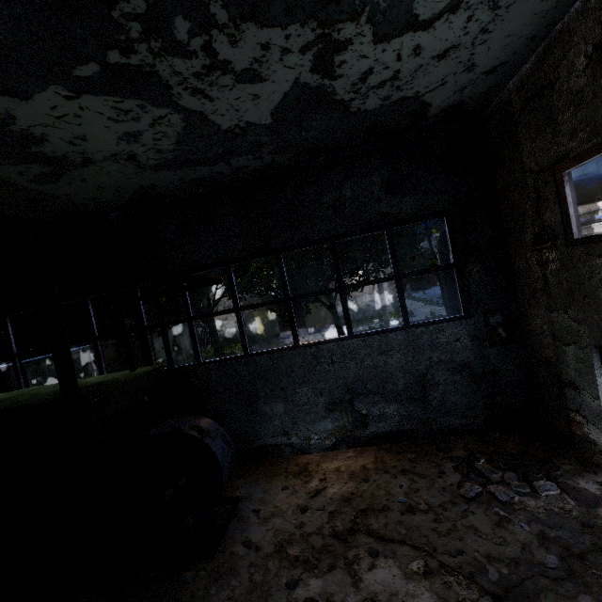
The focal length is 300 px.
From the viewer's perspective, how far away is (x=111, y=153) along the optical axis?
5133mm

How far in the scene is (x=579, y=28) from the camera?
394cm

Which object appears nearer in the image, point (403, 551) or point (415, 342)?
point (403, 551)

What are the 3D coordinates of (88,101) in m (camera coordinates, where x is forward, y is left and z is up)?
(3.88, 2.74, 2.58)

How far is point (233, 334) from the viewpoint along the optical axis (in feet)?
103

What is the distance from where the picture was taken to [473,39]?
4184 millimetres

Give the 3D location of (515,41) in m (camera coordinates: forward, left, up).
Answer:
(4.42, -3.15, 3.80)

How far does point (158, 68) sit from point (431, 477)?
772 cm

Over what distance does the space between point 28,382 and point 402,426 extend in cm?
1576

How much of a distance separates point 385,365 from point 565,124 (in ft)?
17.2

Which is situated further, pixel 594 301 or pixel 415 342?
pixel 415 342

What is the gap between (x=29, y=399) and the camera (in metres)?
5.67

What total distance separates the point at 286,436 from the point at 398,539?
11.3 feet

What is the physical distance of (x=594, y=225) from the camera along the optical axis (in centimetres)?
4244

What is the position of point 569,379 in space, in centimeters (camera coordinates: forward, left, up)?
(547, -488, -143)

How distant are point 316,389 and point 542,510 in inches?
173

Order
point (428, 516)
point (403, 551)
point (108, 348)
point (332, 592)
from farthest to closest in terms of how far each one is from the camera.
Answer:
1. point (108, 348)
2. point (428, 516)
3. point (403, 551)
4. point (332, 592)

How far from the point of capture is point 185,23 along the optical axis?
3111 millimetres

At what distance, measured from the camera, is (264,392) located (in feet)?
24.5

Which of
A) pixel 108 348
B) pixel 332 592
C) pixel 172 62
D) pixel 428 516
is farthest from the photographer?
pixel 108 348

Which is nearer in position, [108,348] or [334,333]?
[108,348]

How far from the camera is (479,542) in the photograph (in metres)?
4.23

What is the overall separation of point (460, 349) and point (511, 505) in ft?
9.77
